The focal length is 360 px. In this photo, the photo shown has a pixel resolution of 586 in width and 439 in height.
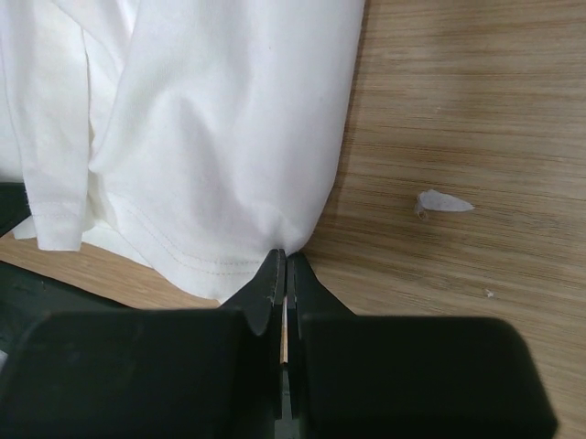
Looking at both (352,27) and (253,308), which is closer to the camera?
(253,308)

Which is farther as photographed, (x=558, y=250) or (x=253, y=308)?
(x=558, y=250)

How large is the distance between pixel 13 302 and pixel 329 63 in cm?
32.5

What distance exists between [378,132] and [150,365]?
105 millimetres

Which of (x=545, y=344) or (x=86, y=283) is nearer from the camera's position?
(x=545, y=344)

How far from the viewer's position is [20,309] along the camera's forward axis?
292 millimetres

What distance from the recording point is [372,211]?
0.427ft

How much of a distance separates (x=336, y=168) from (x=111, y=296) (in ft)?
0.59

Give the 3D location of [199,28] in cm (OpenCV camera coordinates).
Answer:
(-3.2, -6.5, 12.1)

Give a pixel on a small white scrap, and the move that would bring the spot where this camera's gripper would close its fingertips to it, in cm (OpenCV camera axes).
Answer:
[444, 202], offset (5.2, -2.3, -3.1)

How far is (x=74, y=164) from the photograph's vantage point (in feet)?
0.55

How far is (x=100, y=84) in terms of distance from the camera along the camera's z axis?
156 millimetres

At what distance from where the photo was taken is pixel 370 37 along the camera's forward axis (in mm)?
110

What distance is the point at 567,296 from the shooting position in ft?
0.37

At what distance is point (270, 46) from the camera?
0.12 meters

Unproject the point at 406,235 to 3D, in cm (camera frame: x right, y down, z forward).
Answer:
(4.0, 0.6, 12.8)

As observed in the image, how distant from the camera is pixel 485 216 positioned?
11.4 centimetres

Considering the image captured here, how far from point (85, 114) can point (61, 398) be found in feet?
0.54
